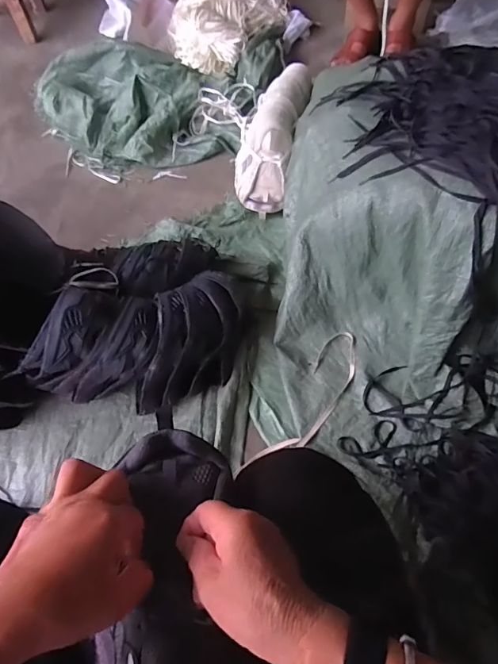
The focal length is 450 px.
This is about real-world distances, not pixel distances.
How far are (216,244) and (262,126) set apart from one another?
0.991 feet

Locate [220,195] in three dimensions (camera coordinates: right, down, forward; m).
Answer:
(-0.075, -0.366, 1.214)

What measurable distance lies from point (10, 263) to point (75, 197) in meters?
0.512

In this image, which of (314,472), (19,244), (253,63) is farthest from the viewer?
(253,63)

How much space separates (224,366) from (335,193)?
0.383 meters

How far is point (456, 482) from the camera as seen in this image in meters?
0.721

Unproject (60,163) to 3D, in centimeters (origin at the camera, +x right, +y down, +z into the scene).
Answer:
(-57.0, -51.2, 138.4)

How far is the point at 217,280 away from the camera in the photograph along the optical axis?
89.0cm

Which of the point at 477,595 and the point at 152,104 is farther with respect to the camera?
the point at 152,104

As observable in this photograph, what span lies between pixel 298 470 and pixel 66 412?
24.49 inches

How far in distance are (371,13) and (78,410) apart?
1431 mm

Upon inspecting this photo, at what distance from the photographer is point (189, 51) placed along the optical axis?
5.041ft

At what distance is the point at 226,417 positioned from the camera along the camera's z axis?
84.8 cm

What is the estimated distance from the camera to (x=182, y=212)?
1.182m

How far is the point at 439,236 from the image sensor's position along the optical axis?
0.733m

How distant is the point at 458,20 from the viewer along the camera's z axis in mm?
1264

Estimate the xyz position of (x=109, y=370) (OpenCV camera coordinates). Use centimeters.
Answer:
(-24.9, 6.8, 80.6)

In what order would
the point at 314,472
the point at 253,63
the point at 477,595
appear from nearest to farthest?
the point at 314,472, the point at 477,595, the point at 253,63

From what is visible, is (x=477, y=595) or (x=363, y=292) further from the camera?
(x=363, y=292)

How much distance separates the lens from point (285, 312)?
0.912 metres

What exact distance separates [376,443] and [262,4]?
5.118 ft

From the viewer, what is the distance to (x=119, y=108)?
4.221ft

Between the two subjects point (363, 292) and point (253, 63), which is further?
point (253, 63)
